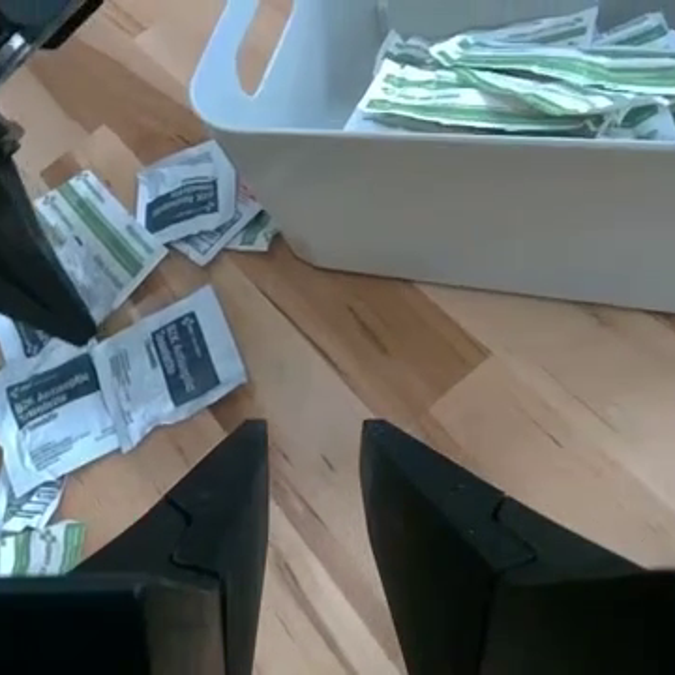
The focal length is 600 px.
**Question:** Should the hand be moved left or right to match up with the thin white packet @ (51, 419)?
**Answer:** Left!

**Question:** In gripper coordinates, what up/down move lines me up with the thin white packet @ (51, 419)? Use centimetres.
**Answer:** In gripper coordinates, the vertical correction needed to align with the thin white packet @ (51, 419) is 5.9 cm down.

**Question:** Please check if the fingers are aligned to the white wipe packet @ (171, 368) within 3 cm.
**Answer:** nope

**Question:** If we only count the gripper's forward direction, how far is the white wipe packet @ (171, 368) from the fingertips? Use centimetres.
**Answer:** Roughly 12.3 cm ahead of the tips.

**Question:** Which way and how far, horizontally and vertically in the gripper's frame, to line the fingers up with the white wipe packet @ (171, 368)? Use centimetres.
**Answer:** The gripper should go 4.7 cm left and 3.8 cm down.

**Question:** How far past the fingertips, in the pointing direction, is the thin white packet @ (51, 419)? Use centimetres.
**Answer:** Approx. 11.9 cm.

